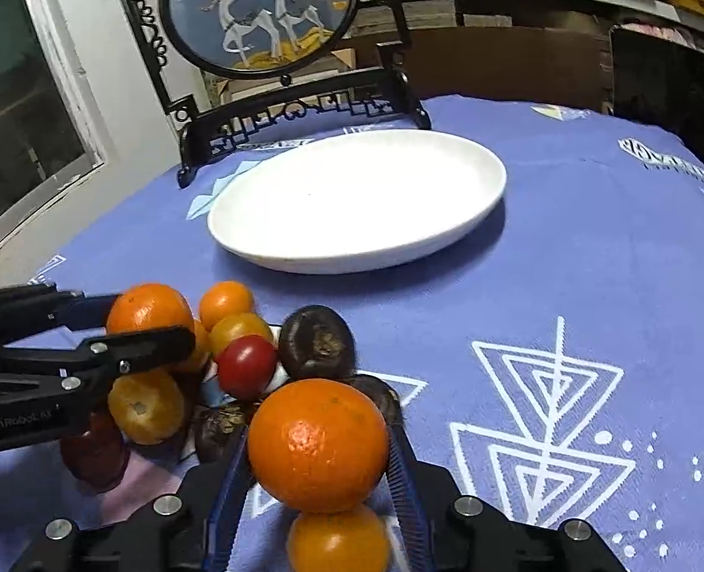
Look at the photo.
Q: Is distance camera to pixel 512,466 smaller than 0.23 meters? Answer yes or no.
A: yes
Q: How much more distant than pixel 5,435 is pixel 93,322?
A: about 0.093 meters
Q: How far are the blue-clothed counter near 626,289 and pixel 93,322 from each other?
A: about 0.318 meters
